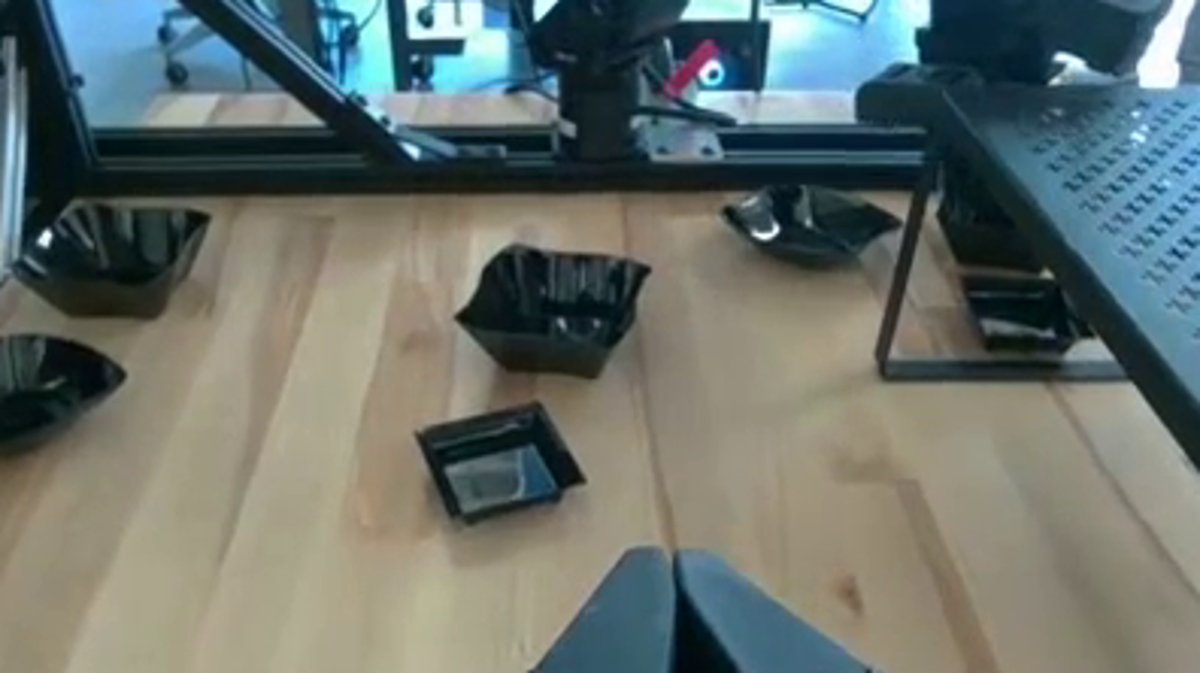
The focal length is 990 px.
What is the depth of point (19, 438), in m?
0.45
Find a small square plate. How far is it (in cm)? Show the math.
Location: (498, 456)
Edges: (434, 479), (564, 446)
Apparent span = √((564 - 434)² + (479 - 446)²) = 134 px
True span ≈ 6.0 cm
Distance = focal length · true span / apparent span = 990 · 6.0 / 134 = 44.3 cm
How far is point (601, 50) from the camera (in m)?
0.62
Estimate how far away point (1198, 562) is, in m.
0.42
